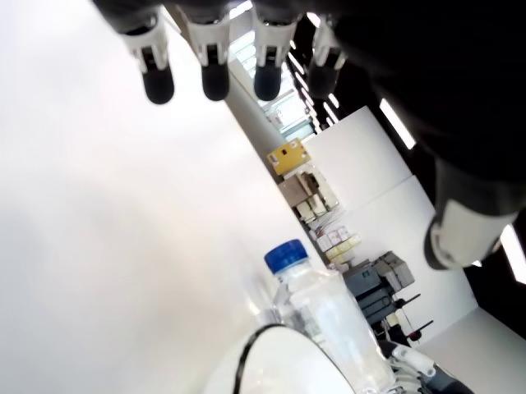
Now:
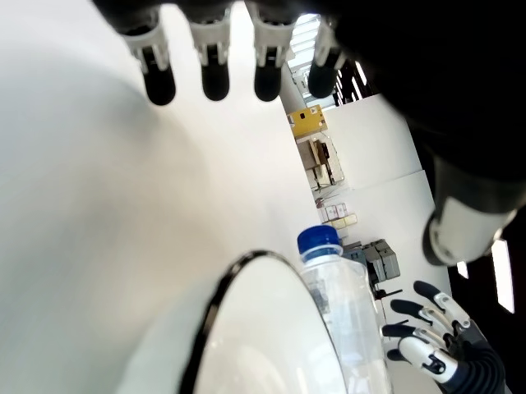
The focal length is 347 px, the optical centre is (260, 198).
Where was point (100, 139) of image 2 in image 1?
[111, 267]
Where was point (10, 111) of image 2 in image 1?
[37, 266]
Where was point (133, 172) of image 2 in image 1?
[143, 284]
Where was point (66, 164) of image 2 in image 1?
[93, 296]
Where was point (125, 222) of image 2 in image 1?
[147, 326]
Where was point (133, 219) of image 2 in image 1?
[152, 322]
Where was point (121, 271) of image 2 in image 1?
[153, 363]
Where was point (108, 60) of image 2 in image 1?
[97, 192]
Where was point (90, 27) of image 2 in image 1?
[74, 166]
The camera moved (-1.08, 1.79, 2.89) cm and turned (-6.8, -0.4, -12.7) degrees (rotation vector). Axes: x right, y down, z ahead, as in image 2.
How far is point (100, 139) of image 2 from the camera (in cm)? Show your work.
Same point in image 1: (111, 267)
Lens distortion: too large to triangulate
Depth ≈ 10.2 cm
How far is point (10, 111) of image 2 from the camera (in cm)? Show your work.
Same point in image 1: (37, 266)
Lens distortion: too large to triangulate
Depth ≈ 6.8 cm
